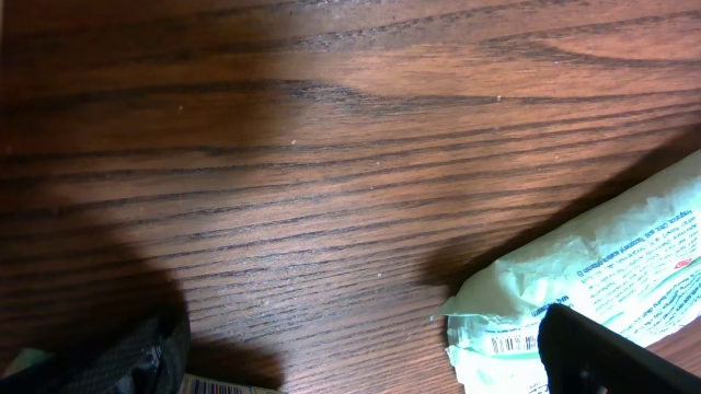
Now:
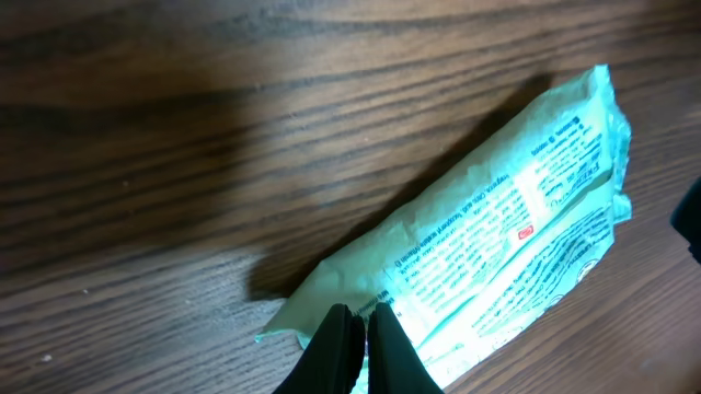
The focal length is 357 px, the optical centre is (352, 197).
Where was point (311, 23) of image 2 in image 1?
[555, 51]
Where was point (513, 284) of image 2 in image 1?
[652, 307]
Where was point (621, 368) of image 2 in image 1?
out of view
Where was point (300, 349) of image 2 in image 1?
[440, 334]
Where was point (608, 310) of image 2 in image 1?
[683, 350]
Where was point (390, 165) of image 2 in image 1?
[565, 183]
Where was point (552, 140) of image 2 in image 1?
out of view
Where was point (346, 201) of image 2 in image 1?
[523, 208]
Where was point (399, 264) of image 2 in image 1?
[581, 274]
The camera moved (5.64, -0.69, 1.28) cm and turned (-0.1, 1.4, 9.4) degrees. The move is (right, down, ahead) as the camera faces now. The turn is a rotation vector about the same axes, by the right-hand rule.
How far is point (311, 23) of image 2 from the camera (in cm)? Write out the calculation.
Same point in image 1: (555, 51)
Lens distortion: small
Without the rotation = (555, 51) rotated by (0.1, -1.4, -9.4) degrees = (518, 22)
Shift in x = 518 - 311 = 207 px
Pixels from centre = 518 - 352 = 166 px
Depth = (focal length * move right - pixels from centre * move ahead) / shift = (357 * 5.64 - 166 * 1.28) / 207 = (2013.48 - 212.48) / 207 = 1801 / 207 = 8.7 cm
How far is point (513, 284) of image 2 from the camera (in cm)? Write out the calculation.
Same point in image 1: (652, 307)
Lens distortion: small
Without the rotation = (652, 307) rotated by (0.1, -1.4, -9.4) degrees = (651, 255)
Shift in x = 651 - 513 = 138 px
Pixels from centre = 651 - 352 = 299 px
Depth = (focal length * move right - pixels from centre * move ahead) / shift = (357 * 5.64 - 299 * 1.28) / 138 = (2013.48 - 382.72) / 138 = 1630.76 / 138 = 11.8 cm
